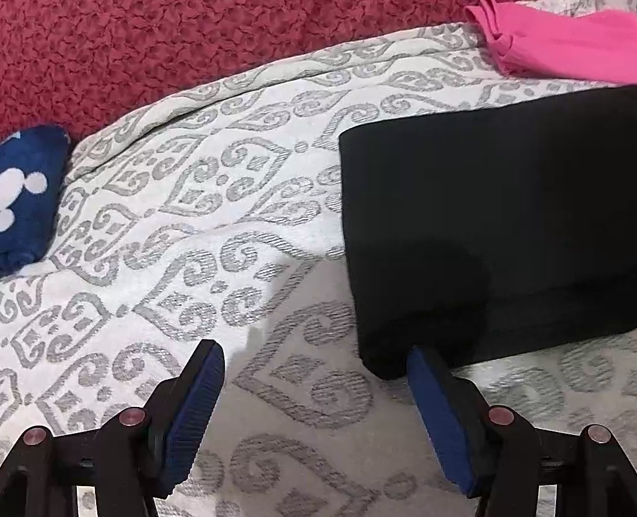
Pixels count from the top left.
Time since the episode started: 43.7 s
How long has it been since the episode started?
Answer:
It has been 43.7 seconds since the episode started.
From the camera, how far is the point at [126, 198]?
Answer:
0.308 m
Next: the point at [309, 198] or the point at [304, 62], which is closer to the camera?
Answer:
The point at [309, 198]
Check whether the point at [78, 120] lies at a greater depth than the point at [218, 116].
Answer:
Yes
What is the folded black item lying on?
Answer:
It is lying on a whitish cloth with a grey swirling pattern.
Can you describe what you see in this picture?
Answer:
Two gripper fingers with blue inner pads reach over a light, grey-patterned cloth on which a folded black fabric item lies, with pink, navy and textured red fabric around the edges of the view.
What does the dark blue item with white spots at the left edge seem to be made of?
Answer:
It seems to be made of soft, plush fabric.
